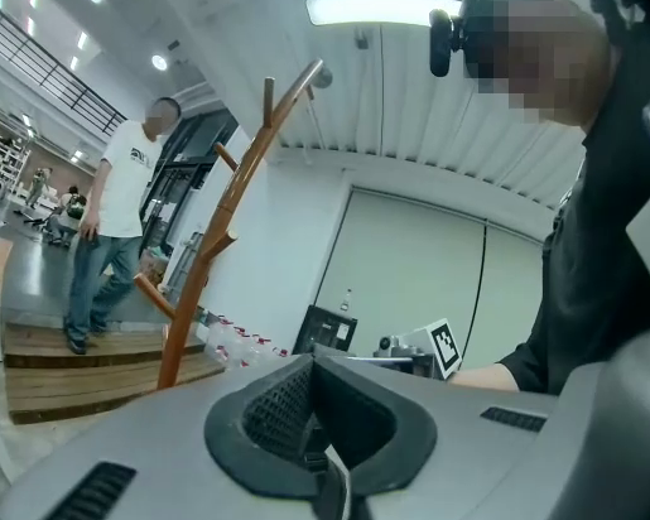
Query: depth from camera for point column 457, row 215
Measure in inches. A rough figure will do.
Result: It's roughly 80 in from the lens.
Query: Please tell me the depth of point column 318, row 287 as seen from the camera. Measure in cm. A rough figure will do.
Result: Its depth is about 209 cm.
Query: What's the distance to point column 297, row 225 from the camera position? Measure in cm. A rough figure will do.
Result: 222 cm from the camera.
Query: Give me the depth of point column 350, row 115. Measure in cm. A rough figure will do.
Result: I'd estimate 168 cm.
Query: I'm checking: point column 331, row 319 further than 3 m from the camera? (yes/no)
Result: no
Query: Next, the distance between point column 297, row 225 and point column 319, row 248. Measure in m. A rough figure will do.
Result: About 0.41 m apart.
